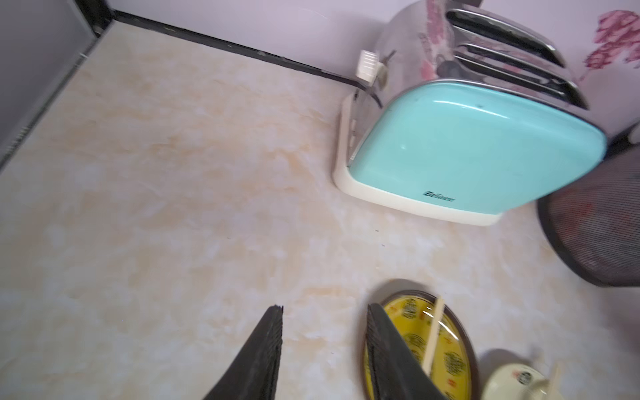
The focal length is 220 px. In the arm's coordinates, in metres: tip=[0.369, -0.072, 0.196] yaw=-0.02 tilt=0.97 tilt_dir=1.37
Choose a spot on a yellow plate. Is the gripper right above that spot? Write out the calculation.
Yellow plate: pixel (453, 357)
Spot straight below the gripper: (281, 317)
Gap right in the image: about 0.213 m
Gap up in the image: about -0.043 m
Image right, in the arm's axes = (cos(yaw), sin(yaw)) = (cos(-0.02), sin(-0.02)) = (1.000, -0.020)
Image up, in the arm's axes = (-sin(yaw), cos(yaw)) = (0.020, 1.000)
Move = gap right * image right + gap up * image up = 0.213 * (1.000, -0.020) + (-0.043) * (0.020, 1.000) = (0.212, -0.047) m
Goal = tip + move = (0.369, -0.072) + (0.212, -0.047) = (0.581, -0.119) m
Distance to move = sqrt(0.212^2 + (-0.047)^2) = 0.217 m
Lined up (within 0.02 m)? 0.217 >= 0.02, so no
